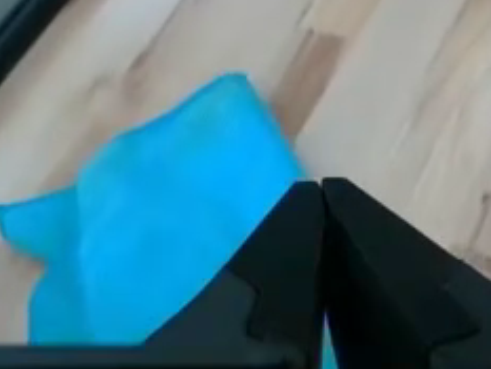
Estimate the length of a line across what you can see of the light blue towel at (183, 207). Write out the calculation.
True size ≈ 13.2 cm
Opposite edges: (35, 294), (288, 147)
Size in pixels = √((288 − 35)² + (294 − 147)²) = 293 px
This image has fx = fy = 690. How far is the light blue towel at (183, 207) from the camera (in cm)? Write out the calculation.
Depth = focal length × true size ÷ size in pixels = 690 × 13.2 ÷ 293 = 31.1 cm
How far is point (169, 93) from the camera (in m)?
0.391
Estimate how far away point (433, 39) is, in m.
0.341
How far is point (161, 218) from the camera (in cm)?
30.5
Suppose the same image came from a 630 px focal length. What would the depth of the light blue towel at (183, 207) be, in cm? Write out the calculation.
Depth = focal length × true size ÷ size in pixels = 630 × 13.2 ÷ 293 = 28.4 cm
